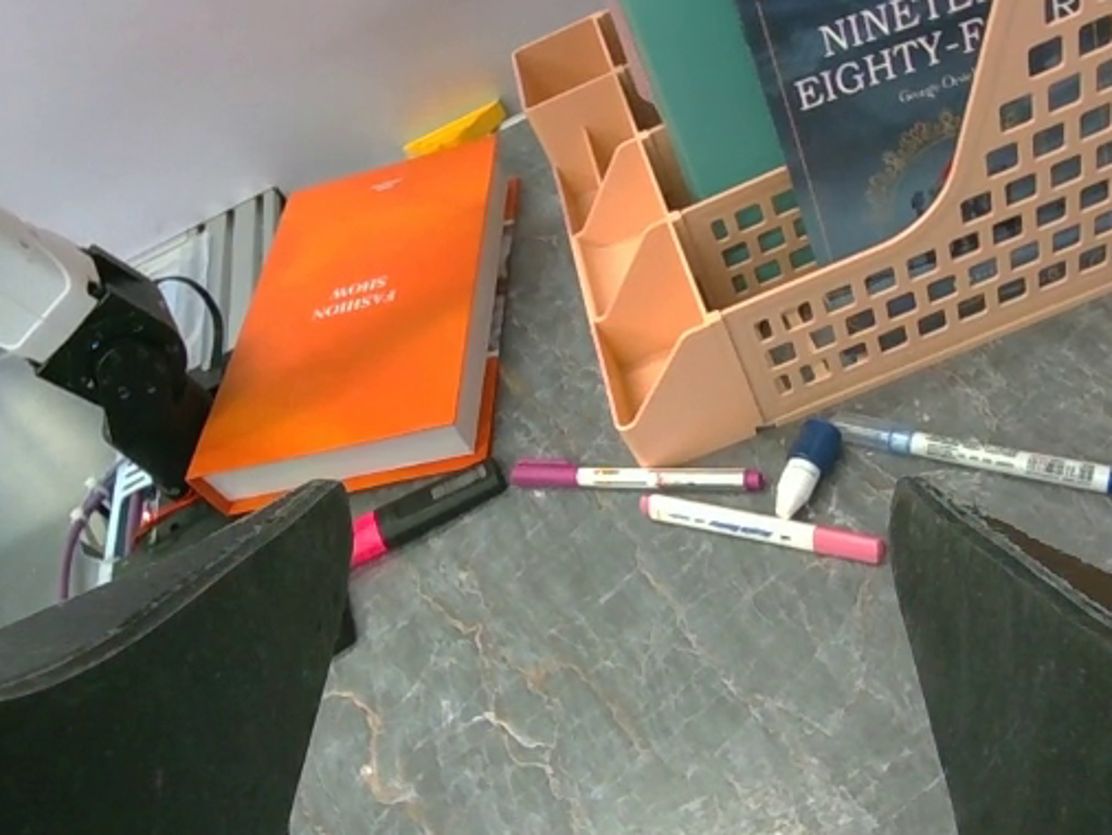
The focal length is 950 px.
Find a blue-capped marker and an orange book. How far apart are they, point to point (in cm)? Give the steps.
Blue-capped marker: at (816, 444), depth ≈ 46.0 cm
Orange book: at (357, 385), depth ≈ 55.8 cm
Offset across the image ≈ 25.2 cm
Depth offset = 55.8 - 46.0 = 9.8 cm
Total distance = √(offset across the image² + depth offset²) = √(25.2² + 9.8²) = 27.0 cm
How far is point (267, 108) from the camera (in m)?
0.800
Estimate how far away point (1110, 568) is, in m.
0.391
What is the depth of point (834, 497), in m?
0.457
